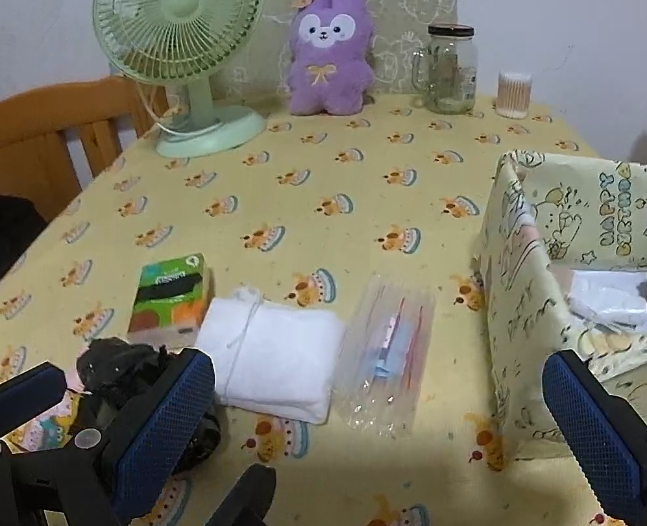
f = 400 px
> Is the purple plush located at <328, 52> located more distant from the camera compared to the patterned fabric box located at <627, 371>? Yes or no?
yes
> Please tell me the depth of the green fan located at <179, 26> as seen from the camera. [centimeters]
around 37.8 centimeters
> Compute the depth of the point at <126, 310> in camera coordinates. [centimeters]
around 28.8 centimeters
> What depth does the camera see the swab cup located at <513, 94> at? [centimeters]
around 53.2 centimeters
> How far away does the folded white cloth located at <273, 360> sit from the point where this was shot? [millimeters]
around 216 millimeters
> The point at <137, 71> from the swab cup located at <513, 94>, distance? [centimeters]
around 54.0 centimeters
